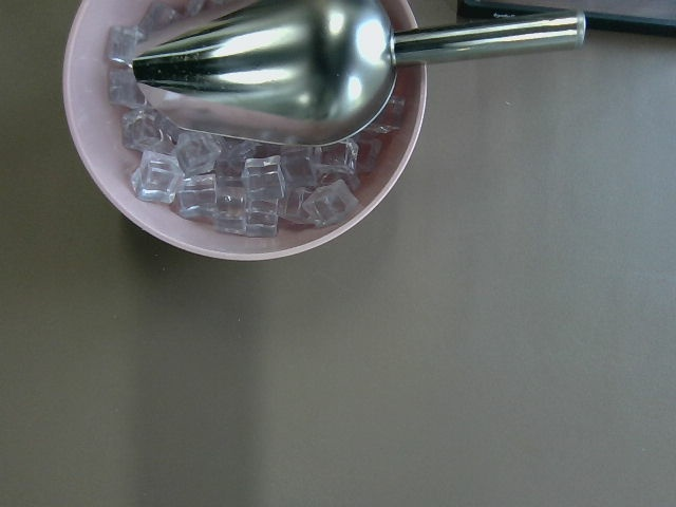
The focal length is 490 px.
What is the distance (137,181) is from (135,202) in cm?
1.7

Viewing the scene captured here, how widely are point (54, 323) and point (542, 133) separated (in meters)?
0.389

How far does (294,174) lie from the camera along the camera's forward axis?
0.302 metres

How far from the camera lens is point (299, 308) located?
14.24 inches

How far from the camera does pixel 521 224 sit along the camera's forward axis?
0.369m

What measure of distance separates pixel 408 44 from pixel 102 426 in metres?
0.329

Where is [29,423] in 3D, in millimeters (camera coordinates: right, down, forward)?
(-225, 124, 352)

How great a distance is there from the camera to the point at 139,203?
0.283m

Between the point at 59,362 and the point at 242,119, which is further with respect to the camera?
the point at 59,362

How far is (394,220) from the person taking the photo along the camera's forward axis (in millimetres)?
366

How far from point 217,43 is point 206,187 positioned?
87 millimetres

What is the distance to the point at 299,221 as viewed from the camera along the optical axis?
31.1 cm

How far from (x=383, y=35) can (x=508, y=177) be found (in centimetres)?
16.6

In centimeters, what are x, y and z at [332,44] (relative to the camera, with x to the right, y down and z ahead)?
(-0.4, -10.6, 25.0)

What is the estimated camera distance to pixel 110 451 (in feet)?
1.162

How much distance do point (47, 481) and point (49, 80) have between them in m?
0.292

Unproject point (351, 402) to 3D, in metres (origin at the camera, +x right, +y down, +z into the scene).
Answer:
(0.009, 0.112, 0.361)

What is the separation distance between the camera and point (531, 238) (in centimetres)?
36.9

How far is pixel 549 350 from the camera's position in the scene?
367 millimetres

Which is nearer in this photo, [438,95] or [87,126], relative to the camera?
[87,126]
